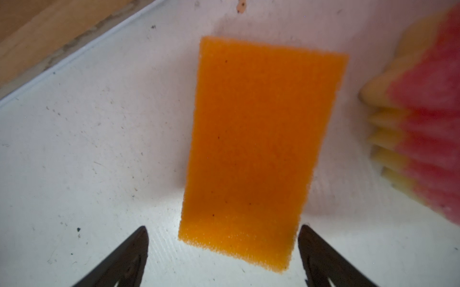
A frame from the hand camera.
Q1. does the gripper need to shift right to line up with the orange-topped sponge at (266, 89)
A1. yes

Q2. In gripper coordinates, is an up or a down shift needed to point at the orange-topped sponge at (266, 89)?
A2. Up.

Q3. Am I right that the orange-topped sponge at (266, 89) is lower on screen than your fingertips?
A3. No.

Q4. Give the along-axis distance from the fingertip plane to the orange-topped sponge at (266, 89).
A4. 24mm forward.

